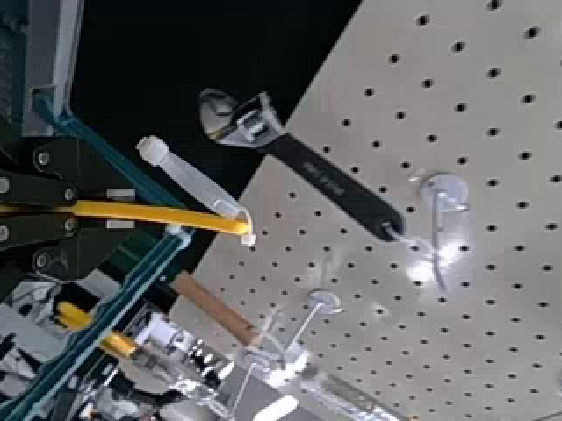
Given 900 mm, is pixel x=331, y=332 nearer the camera than that? Answer: Yep.
Is it pixel x=513, y=176 or pixel x=197, y=48 that's closer to the camera? Answer: Pixel x=513, y=176 is in front.
What is the depth value of pixel x=362, y=176 (mm)? Answer: 317 mm from the camera.
How much extra distance from the camera does pixel x=143, y=318 have compared with pixel x=461, y=118 (mm)? Answer: Just about 193 mm.
How far away does pixel x=541, y=339 sit from the point where this was shot (mm)? Answer: The camera is 344 mm from pixel x=541, y=339.
